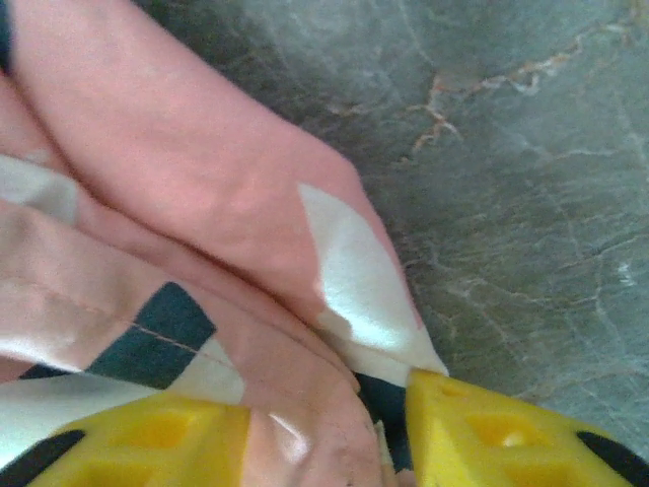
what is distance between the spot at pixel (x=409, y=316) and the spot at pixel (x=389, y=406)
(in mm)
25 mm
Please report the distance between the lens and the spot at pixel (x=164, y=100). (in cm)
6.6 cm
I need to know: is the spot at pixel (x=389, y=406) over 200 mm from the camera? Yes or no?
no
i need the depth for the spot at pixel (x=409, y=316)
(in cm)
7.6 cm
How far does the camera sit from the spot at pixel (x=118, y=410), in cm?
7.0 cm
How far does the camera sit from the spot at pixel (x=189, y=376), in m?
0.065 m
